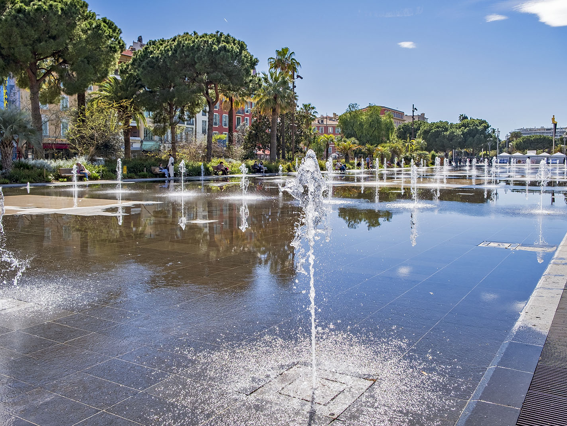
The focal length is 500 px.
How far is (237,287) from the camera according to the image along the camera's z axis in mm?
5831

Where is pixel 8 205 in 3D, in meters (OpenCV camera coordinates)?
(-8.25, -0.23, 14.98)

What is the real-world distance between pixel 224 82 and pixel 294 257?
31.6 meters

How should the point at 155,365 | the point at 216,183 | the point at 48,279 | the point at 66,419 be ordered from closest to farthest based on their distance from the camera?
1. the point at 66,419
2. the point at 155,365
3. the point at 48,279
4. the point at 216,183

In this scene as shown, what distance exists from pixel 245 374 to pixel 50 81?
3645 centimetres

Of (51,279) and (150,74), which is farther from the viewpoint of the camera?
(150,74)

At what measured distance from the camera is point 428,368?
3.63m

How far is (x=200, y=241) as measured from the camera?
28.6ft

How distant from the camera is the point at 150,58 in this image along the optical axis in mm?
36886

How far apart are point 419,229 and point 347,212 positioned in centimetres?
346

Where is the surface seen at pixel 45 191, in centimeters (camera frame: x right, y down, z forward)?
(-1006, -92, 2114)

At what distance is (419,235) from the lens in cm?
927

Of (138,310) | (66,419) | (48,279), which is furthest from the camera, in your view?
(48,279)

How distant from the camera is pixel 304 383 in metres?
3.40

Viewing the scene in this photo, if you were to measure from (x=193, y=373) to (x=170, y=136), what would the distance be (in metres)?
63.5

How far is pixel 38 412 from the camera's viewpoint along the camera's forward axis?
3.00m

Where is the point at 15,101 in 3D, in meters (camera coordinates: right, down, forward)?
(-26.08, -10.85, 48.55)

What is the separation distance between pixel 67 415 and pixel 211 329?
5.23 feet

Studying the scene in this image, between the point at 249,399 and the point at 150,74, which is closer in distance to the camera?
the point at 249,399

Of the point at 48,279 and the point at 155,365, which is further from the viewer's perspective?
the point at 48,279

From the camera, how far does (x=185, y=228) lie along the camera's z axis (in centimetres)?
1023

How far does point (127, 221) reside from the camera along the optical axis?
37.3 ft

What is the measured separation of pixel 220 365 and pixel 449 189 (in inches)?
838
